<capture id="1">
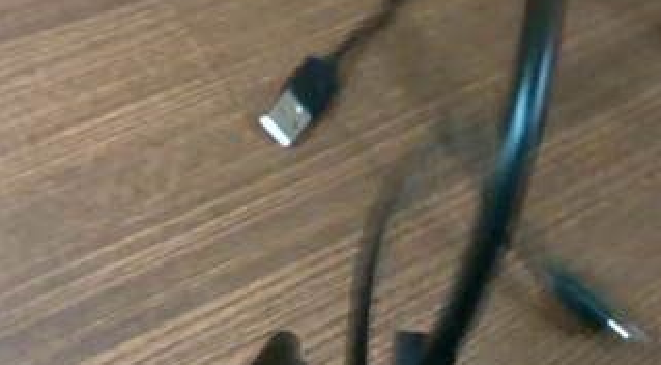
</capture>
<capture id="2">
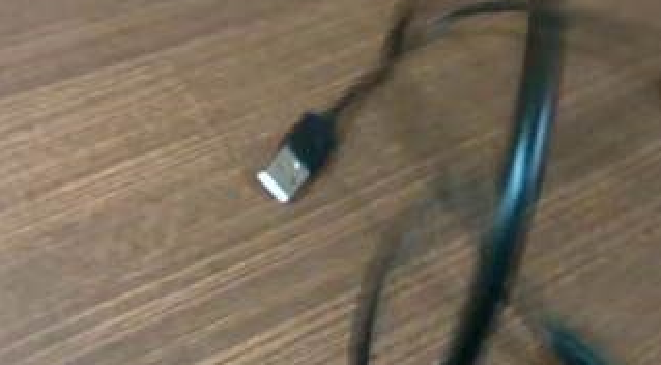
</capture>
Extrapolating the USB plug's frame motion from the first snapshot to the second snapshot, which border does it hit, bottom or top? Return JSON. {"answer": "bottom"}
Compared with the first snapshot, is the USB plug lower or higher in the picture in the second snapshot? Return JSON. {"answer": "lower"}
